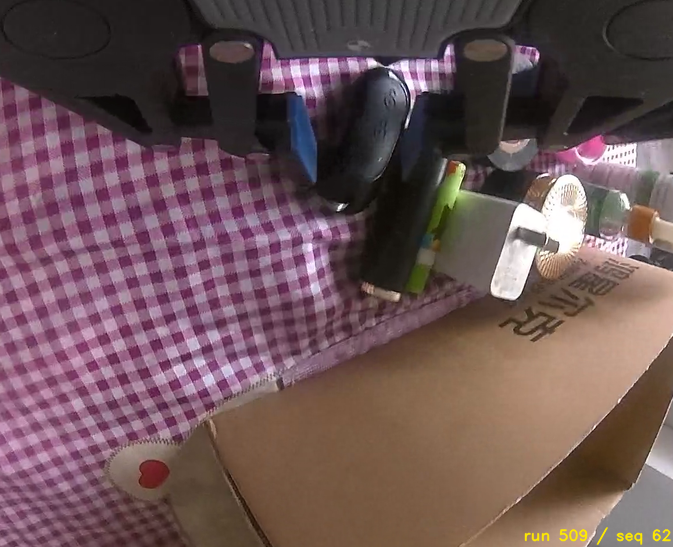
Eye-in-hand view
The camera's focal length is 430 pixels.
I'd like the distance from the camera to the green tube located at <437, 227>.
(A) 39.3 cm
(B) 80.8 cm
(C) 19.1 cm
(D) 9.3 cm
C

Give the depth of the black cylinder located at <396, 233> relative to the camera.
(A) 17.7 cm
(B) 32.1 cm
A

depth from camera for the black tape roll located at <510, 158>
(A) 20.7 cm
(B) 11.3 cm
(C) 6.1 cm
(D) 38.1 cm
A

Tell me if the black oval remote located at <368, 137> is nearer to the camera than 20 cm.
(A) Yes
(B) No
A

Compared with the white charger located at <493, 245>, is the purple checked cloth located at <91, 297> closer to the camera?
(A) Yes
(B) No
A

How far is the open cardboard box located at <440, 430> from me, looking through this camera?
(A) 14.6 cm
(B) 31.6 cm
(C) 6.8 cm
A

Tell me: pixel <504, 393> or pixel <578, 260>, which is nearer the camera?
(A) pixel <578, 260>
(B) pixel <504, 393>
B

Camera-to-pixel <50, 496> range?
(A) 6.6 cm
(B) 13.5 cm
B

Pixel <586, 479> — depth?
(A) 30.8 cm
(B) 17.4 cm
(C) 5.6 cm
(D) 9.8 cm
A

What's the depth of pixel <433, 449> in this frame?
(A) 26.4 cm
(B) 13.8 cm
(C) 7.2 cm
B

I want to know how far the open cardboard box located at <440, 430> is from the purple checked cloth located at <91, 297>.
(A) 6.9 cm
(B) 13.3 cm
B

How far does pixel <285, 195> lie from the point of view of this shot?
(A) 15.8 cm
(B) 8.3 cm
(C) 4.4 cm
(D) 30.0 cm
A

